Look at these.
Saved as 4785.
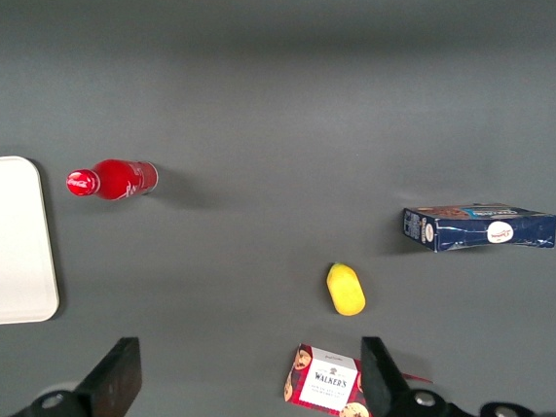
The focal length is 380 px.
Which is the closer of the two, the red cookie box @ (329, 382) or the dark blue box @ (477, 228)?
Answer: the dark blue box
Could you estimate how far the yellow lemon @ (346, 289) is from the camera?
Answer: 21.4 inches
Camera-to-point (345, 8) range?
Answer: 21.6 inches
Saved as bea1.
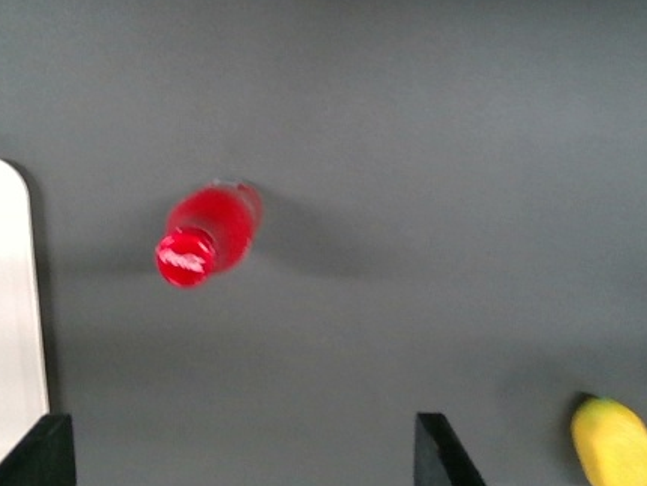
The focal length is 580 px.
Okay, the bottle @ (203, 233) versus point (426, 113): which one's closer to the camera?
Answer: the bottle @ (203, 233)
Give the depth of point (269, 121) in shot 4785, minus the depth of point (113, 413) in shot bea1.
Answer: 3.8 inches
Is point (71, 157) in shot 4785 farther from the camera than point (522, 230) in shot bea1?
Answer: yes
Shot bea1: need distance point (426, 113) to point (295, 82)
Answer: 4.0 inches
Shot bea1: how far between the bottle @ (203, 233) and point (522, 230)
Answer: 11.0 inches
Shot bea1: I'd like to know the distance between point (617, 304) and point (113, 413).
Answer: 16.5 inches
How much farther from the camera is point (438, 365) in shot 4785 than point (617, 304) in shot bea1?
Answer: 5.1 inches
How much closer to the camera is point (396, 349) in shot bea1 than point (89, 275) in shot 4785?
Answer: 4.3 inches
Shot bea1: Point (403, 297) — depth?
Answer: 18.6 inches
